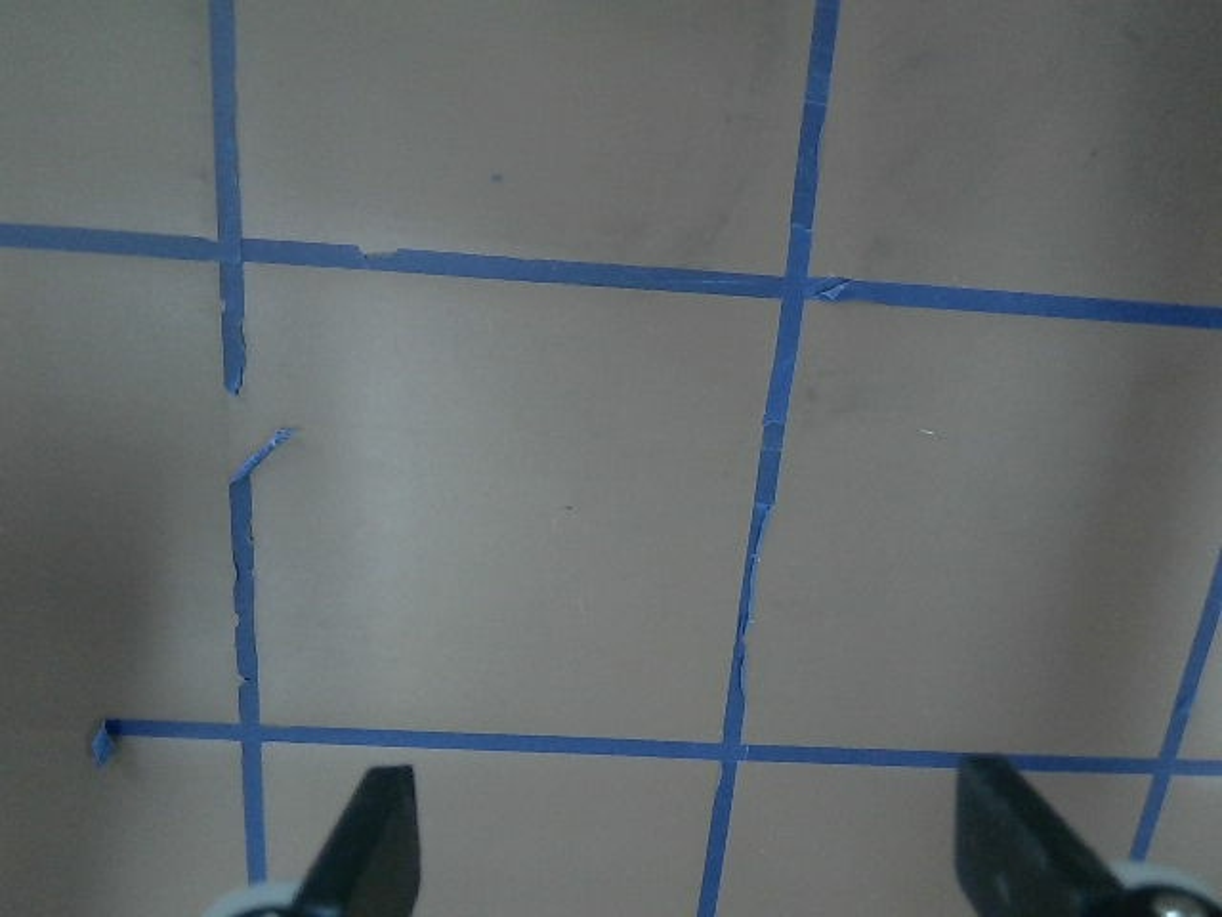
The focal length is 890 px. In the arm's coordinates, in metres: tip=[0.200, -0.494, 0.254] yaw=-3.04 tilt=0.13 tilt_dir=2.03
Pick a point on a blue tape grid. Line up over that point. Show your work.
Blue tape grid: pixel (766, 497)
Spot straight below the gripper: (617, 460)
Error right in the picture ≈ 0.071 m
Error up in the picture ≈ -0.021 m
Picture right, in the arm's axes = (cos(yaw), sin(yaw)) = (cos(-3.04), sin(-3.04)) = (-0.995, -0.101)
Picture up, in the arm's axes = (-sin(yaw), cos(yaw)) = (0.101, -0.995)
Move = error right · picture right + error up · picture up = 0.071 · (-0.995, -0.101) + (-0.021) · (0.101, -0.995) = (-0.073, 0.014) m
Goal = tip + move = (0.200, -0.494) + (-0.073, 0.014) = (0.127, -0.480) m
Distance to move = √((-0.073)² + 0.014²) = 0.074 m
Lined up before moving (within 0.02 m)? 0.074 ≥ 0.02, so no
